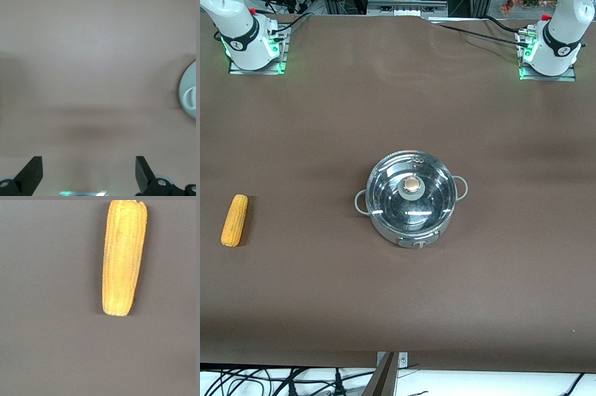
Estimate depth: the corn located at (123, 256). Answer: 18.0 in
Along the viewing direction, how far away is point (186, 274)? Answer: 19.5 in
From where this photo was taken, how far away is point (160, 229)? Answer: 19.2 in
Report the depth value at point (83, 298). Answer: 20.5 in
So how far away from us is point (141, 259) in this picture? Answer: 19.6 in
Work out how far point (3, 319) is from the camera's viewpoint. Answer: 21.2 in
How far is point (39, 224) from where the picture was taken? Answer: 19.9 in
